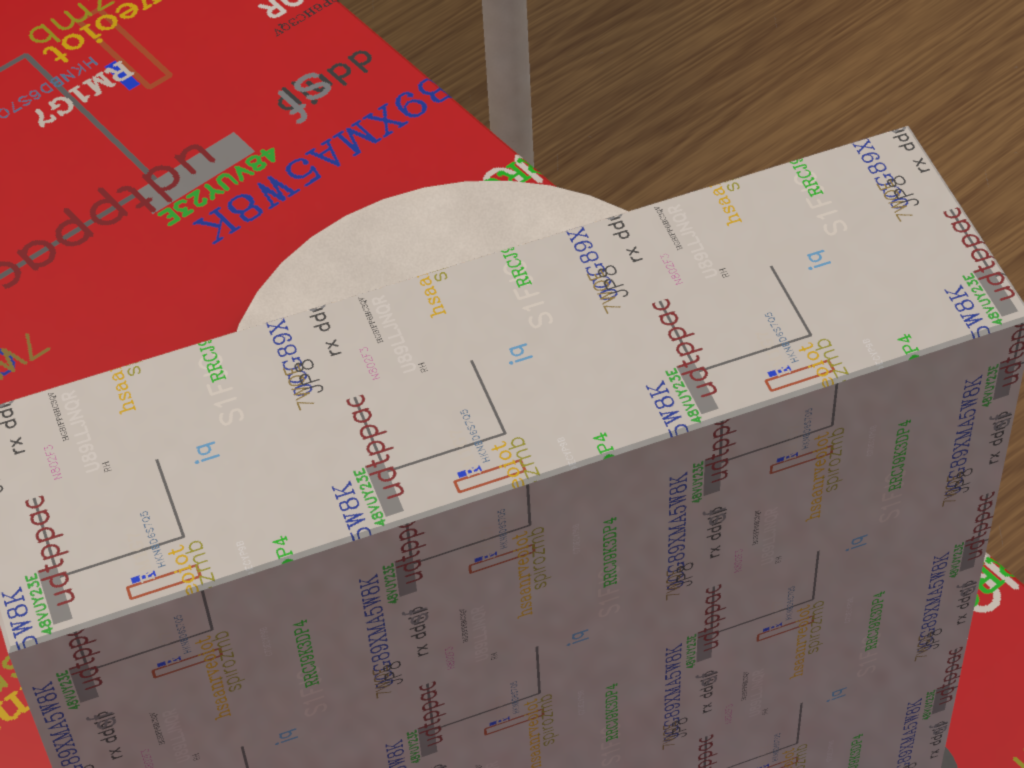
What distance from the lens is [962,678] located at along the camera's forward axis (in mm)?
793

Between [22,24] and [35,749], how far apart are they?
336mm

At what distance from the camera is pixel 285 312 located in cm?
87.6

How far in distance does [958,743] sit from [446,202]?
0.274m

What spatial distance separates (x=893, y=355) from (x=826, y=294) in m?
0.020

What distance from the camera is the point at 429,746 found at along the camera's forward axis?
20.56 inches

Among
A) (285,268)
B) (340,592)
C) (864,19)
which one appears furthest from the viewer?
(864,19)

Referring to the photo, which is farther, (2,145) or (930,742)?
(2,145)

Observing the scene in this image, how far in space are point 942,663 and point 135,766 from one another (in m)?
0.200

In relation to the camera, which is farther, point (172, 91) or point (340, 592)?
point (172, 91)

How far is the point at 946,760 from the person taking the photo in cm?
72.6

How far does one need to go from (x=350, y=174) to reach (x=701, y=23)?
3.283ft

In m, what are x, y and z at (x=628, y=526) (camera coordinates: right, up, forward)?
(0.023, -0.028, 0.484)

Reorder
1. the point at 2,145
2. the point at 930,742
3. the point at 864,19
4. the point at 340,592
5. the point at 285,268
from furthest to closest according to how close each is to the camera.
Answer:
the point at 864,19 → the point at 2,145 → the point at 285,268 → the point at 930,742 → the point at 340,592

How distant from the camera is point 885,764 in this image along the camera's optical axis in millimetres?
610

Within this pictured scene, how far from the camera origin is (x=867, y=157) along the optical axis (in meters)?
0.506

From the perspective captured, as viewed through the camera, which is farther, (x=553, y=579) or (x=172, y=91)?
(x=172, y=91)

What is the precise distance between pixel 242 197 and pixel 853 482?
1.549 ft

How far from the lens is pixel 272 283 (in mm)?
879

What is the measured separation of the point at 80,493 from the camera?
46.2cm

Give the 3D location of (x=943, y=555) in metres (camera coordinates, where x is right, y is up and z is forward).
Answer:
(0.095, -0.038, 0.539)

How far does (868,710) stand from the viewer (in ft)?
1.917

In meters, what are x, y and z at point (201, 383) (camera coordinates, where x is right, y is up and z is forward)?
(-0.060, 0.000, 0.477)
